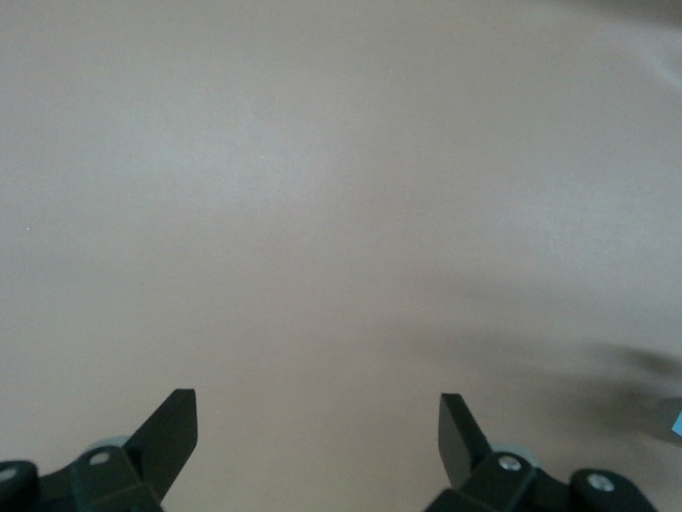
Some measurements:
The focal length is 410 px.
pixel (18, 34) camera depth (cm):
60.4
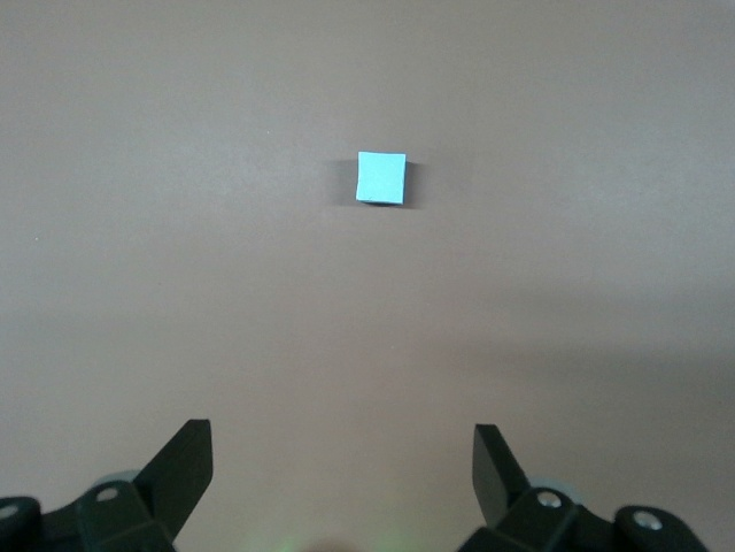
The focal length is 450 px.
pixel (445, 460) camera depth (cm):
64.5
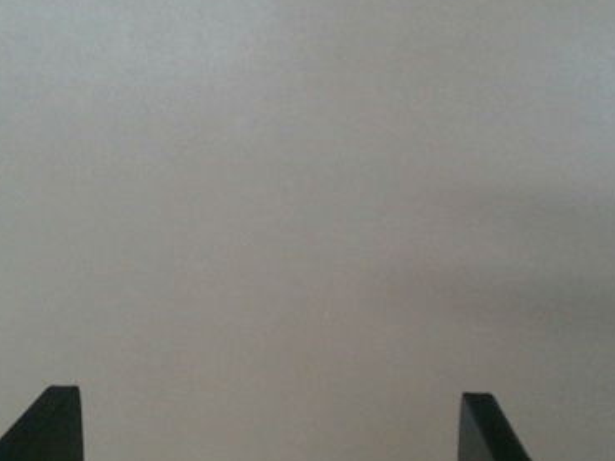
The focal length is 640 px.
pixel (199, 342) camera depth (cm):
65.3
